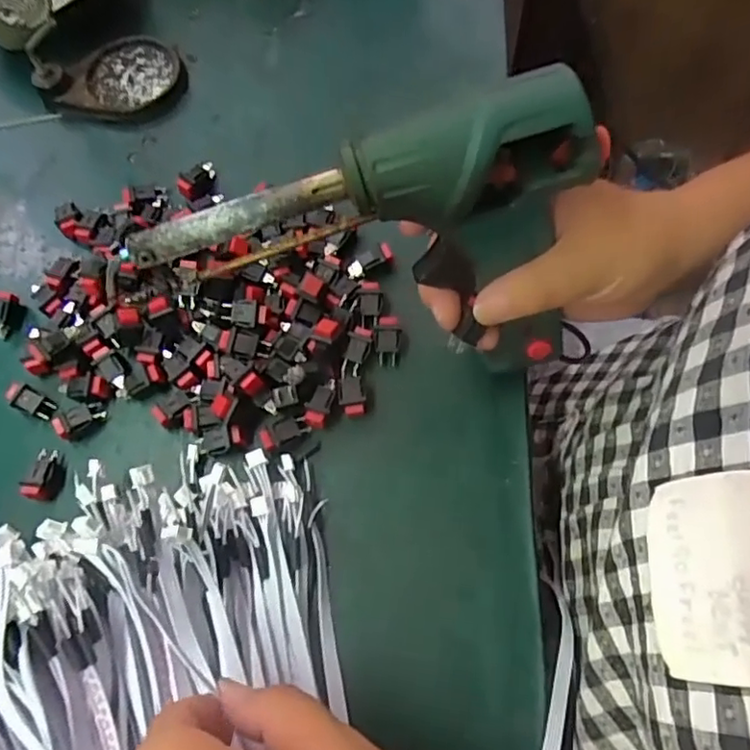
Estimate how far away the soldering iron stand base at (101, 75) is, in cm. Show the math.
Edges: (42, 97), (178, 52)
True span ≈ 9.4 cm
Span in pixels = √((178 − 42)² + (97 − 52)²) = 143 px
Focal length ≈ 600 px
Distance = focal length × true span / span in pixels = 600 × 9.4 / 143 = 39.4 cm
